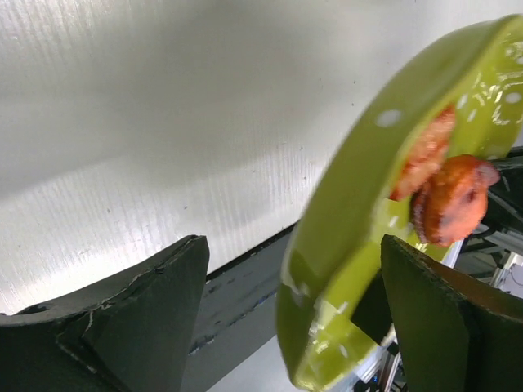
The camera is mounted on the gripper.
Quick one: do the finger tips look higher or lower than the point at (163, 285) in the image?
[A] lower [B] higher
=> [B] higher
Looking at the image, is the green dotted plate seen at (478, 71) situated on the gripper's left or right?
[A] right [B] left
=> [A] right
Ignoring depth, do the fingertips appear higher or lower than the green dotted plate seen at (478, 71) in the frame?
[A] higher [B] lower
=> [B] lower
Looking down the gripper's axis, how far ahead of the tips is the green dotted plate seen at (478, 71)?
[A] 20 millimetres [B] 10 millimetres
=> [A] 20 millimetres
